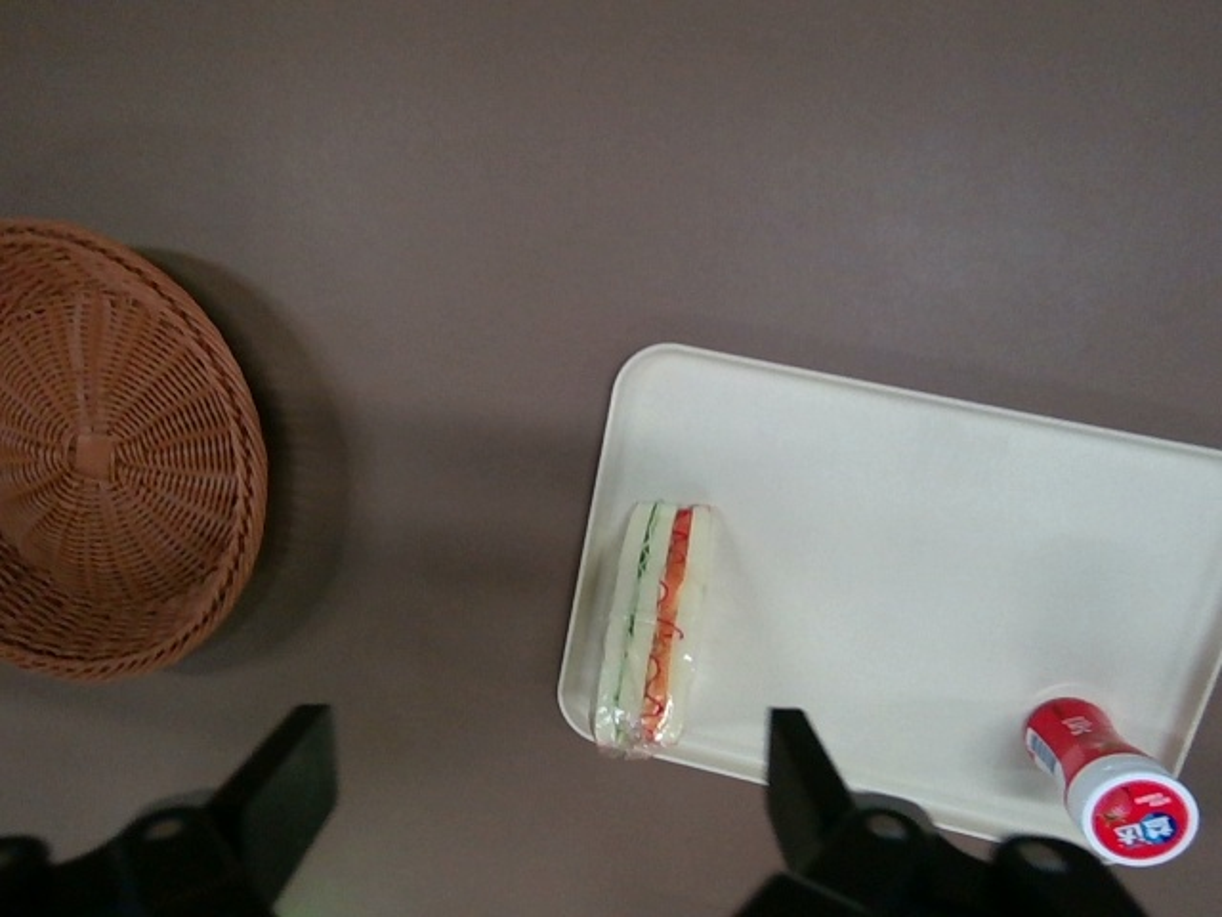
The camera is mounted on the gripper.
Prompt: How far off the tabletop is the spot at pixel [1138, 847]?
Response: It's 0.089 m up.

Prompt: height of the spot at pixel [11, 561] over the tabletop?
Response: Its height is 0.017 m.

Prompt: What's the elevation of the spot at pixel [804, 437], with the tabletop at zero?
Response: Its height is 0.000 m.

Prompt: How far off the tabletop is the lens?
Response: The camera is at 0.456 m.

